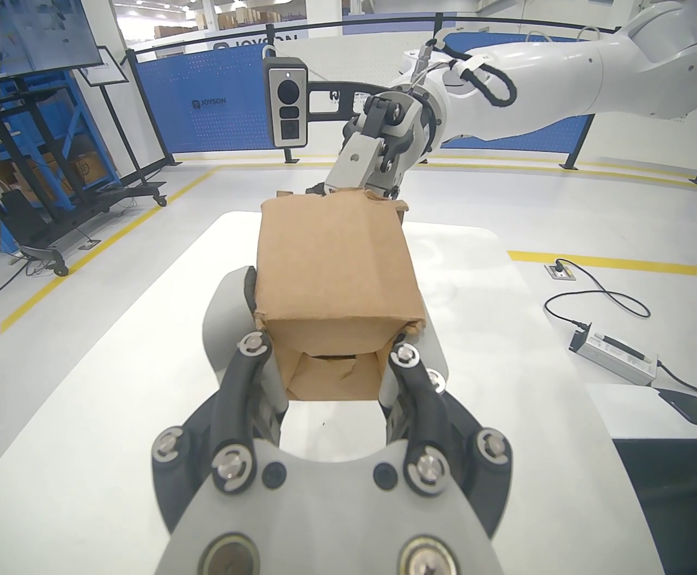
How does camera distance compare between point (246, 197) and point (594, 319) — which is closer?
point (594, 319)

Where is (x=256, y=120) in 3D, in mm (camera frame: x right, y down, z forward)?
(-794, -1796, 2655)

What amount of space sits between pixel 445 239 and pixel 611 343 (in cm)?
97.4

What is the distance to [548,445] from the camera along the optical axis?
0.232m

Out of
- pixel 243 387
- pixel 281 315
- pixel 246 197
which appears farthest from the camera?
pixel 246 197

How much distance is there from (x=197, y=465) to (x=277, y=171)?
9.703ft

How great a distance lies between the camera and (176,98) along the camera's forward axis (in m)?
2.591

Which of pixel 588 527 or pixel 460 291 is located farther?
pixel 460 291

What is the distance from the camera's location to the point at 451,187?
2217 mm

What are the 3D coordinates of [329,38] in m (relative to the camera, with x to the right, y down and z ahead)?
(-0.031, -2.164, 2.103)

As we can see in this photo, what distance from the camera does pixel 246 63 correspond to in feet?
7.575

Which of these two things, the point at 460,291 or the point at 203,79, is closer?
the point at 460,291

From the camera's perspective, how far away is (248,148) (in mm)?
2877

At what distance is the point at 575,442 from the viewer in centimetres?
23.2

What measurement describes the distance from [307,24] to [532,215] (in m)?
2.433

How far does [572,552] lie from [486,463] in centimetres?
23.9

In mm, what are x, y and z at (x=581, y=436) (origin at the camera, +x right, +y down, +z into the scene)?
(244, 141, 235)

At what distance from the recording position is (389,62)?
84.67 inches

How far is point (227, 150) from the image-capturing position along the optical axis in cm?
292.2

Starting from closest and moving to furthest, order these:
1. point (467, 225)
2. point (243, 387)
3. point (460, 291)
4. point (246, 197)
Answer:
1. point (243, 387)
2. point (460, 291)
3. point (467, 225)
4. point (246, 197)

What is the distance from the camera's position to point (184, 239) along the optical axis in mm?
1722

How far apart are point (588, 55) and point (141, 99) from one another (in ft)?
12.428

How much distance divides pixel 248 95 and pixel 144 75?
1.131 m
